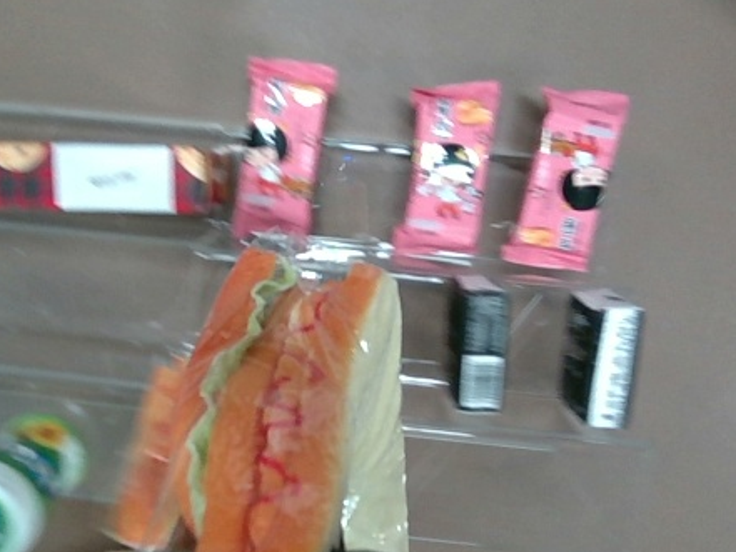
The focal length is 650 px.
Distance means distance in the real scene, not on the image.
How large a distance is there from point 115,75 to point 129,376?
0.241 metres

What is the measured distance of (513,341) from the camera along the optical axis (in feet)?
1.699

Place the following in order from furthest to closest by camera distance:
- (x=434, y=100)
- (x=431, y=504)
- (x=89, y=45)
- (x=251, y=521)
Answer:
(x=431, y=504)
(x=89, y=45)
(x=434, y=100)
(x=251, y=521)

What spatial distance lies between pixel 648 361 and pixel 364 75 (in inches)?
12.54

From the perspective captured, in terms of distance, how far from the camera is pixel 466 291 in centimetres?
37.4

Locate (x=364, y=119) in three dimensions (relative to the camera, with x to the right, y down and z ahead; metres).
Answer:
(-0.003, -0.119, 0.496)

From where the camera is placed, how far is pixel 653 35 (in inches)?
19.44

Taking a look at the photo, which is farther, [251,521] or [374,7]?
[374,7]

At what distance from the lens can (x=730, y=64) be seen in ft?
1.636

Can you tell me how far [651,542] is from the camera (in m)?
0.559

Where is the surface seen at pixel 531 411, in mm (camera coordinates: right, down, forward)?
(131, 109, 529)

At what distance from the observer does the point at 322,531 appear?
0.116 m

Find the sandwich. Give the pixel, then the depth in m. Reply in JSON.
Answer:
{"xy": [289, 431], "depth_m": 0.133}

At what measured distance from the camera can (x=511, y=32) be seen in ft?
1.607

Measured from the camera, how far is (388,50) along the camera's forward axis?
48.9 cm

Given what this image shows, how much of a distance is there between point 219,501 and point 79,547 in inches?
20.66

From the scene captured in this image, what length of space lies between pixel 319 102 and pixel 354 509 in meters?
0.338
